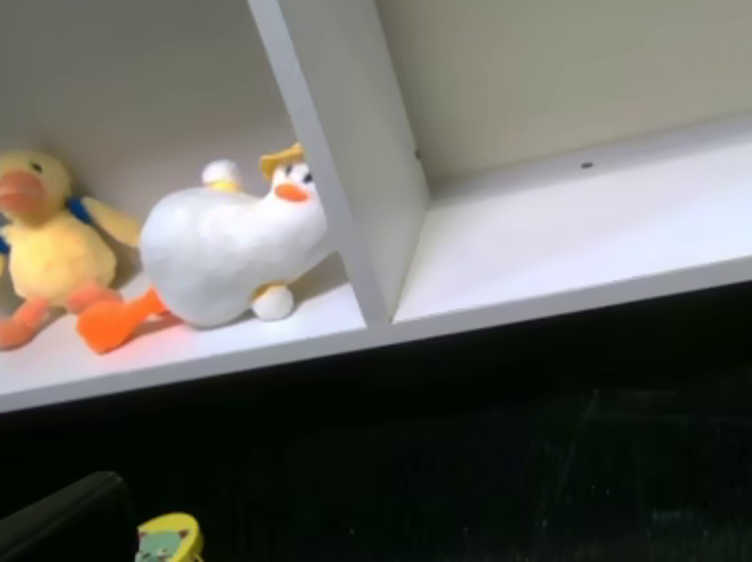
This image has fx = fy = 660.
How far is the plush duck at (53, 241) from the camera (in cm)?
44.9
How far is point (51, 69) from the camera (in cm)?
43.7
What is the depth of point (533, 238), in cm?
36.5
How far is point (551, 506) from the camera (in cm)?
31.0
